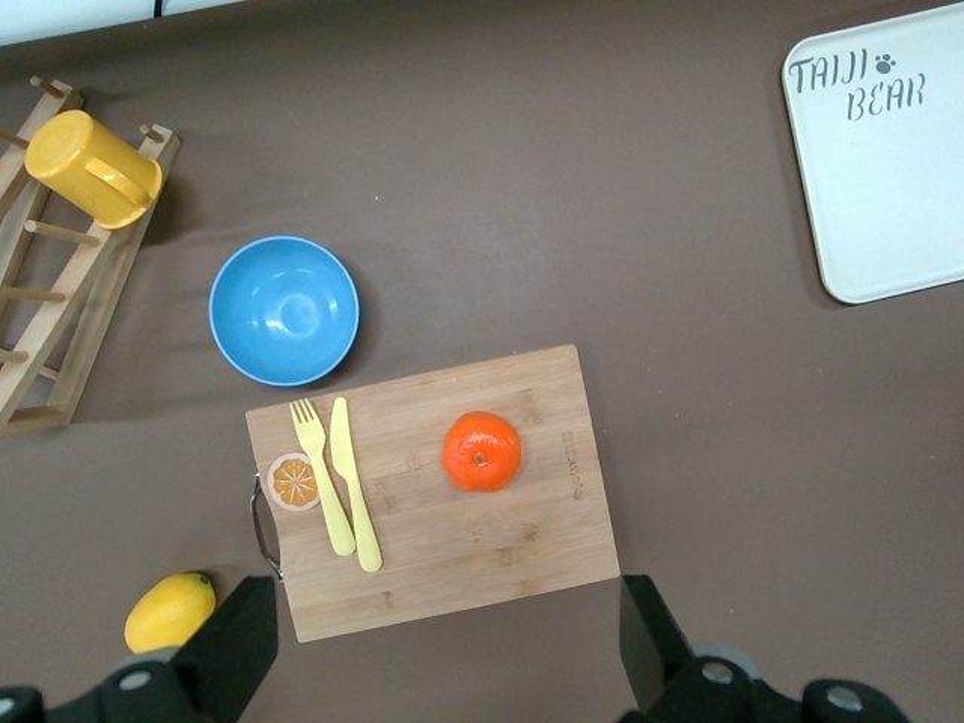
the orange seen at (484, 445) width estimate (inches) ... 2.7
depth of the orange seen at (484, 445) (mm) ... 513
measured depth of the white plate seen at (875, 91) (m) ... 0.577
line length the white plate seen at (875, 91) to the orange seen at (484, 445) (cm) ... 52.4
